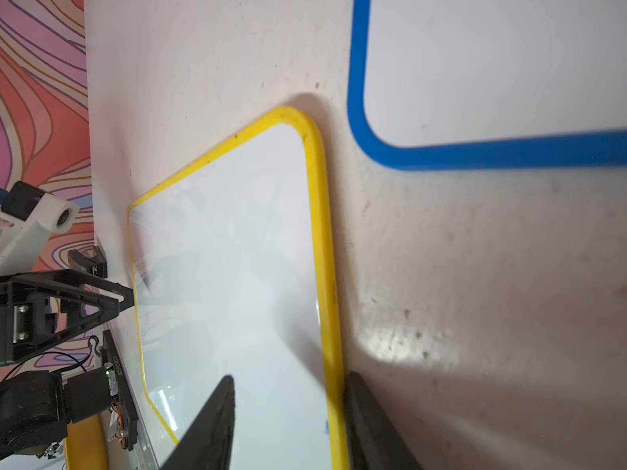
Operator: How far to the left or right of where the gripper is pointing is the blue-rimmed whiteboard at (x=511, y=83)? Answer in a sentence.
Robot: The left/right displacement of the blue-rimmed whiteboard at (x=511, y=83) relative to the tool tip is 48 millimeters to the right.
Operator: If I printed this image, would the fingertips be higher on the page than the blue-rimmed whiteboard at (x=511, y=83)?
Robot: No.
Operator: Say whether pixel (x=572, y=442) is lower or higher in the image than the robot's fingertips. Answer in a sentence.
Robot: In the image, pixel (x=572, y=442) appears lower than the robot's fingertips.
